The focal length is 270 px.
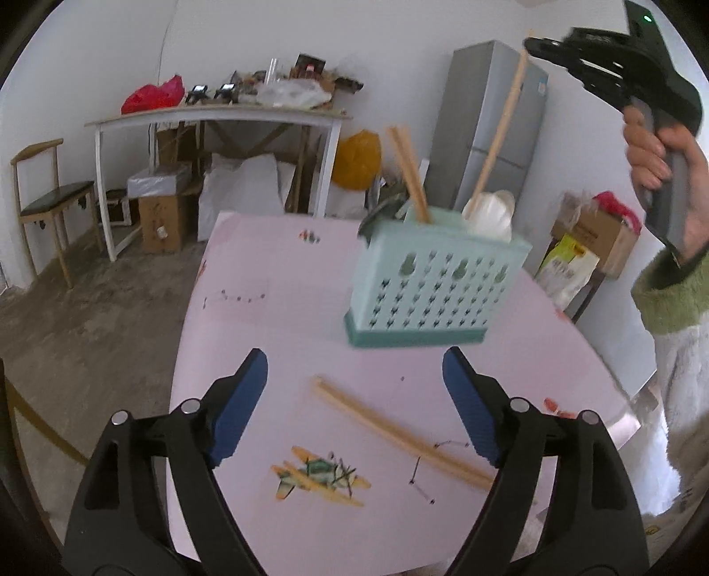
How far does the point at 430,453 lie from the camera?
183 mm

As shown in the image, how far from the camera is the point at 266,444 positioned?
6.55 inches

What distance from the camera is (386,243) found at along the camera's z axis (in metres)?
0.221

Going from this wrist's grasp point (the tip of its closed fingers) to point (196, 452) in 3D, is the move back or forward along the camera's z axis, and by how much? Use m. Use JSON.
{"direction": "back", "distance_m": 0.081}

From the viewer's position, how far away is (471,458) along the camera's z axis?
0.181m

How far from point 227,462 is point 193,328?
0.496 feet

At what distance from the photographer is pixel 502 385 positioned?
258 mm

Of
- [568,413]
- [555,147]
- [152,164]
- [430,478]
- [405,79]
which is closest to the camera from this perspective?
[430,478]

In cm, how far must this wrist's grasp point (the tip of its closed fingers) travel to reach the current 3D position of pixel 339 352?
13.8

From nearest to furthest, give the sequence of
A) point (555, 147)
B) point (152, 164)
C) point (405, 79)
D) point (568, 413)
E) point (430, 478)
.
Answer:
point (430, 478) → point (568, 413) → point (152, 164) → point (555, 147) → point (405, 79)

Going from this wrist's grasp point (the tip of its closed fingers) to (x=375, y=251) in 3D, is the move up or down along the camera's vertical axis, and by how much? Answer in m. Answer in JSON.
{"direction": "up", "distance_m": 0.062}

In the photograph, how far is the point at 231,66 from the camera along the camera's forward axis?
1436 mm

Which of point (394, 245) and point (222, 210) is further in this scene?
point (222, 210)

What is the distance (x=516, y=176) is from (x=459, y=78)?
2.900 feet

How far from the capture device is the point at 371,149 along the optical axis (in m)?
1.734

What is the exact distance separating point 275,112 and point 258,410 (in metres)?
0.920

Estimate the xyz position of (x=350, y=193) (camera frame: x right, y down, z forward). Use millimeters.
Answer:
(-38, -588, 1732)

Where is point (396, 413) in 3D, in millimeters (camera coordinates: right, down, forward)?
(35, 111, 214)

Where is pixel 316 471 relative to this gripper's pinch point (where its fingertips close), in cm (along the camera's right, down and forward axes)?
(-2.8, 9.8, 2.8)

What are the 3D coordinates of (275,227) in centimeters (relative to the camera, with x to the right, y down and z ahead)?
(-14.8, -10.1, 47.6)

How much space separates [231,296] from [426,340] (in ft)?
0.752

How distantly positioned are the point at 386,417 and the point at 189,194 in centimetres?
140.3

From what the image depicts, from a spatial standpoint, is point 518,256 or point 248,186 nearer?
point 518,256

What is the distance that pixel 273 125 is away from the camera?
1.668 metres

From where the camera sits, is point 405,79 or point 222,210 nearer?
point 222,210

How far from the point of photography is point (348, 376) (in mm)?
240

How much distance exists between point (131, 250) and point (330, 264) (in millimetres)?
1338
